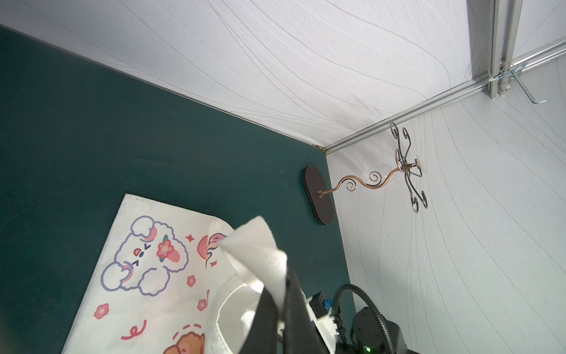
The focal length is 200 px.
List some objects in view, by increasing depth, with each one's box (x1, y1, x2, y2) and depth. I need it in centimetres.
1. white cartoon print mat: [62, 194, 236, 354]; 35.3 cm
2. copper metal mug tree: [302, 122, 428, 224]; 75.0 cm

